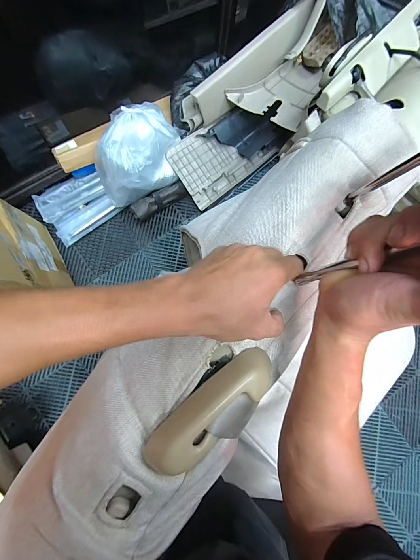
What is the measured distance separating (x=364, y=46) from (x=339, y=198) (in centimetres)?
63.0

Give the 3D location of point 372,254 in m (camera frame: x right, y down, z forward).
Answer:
(0.118, -0.018, 0.189)

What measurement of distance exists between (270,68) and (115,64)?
0.53 meters

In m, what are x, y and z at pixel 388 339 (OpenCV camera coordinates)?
(0.535, 0.178, 0.775)

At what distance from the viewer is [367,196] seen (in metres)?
0.33

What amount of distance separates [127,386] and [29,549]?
0.532 feet

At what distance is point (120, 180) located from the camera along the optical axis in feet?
2.70

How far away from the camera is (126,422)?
268 mm

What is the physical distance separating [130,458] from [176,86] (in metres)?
1.08

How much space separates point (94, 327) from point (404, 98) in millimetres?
854

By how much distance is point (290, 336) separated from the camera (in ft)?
1.01

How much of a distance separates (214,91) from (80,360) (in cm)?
103.4

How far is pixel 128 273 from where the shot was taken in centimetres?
95.6

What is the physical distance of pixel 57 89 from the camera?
0.88 metres

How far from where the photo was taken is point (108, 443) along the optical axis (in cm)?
26.1

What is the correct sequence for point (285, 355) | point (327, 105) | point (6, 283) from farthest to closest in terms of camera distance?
1. point (327, 105)
2. point (6, 283)
3. point (285, 355)

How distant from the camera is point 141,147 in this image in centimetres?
79.3

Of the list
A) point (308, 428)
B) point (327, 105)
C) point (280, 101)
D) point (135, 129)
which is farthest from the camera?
point (280, 101)

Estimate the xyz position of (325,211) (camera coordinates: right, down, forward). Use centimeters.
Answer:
(13.8, -8.2, 31.1)

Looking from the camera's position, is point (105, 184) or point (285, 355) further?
point (105, 184)

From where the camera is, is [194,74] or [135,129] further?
[194,74]

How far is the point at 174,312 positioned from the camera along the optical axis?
0.656ft

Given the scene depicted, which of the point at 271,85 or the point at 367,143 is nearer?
the point at 367,143
